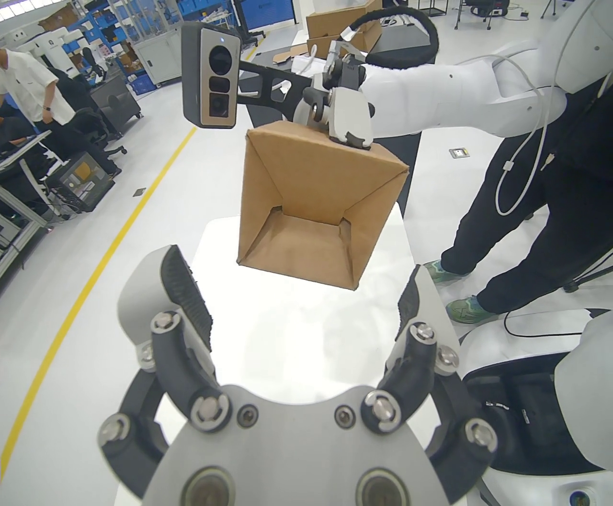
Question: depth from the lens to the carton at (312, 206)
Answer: 0.14 meters

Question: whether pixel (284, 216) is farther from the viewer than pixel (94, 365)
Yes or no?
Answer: no

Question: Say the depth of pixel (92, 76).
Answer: 3.13 meters

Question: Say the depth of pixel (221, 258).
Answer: 0.65 meters

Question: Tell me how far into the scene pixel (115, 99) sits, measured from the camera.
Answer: 3.20 meters

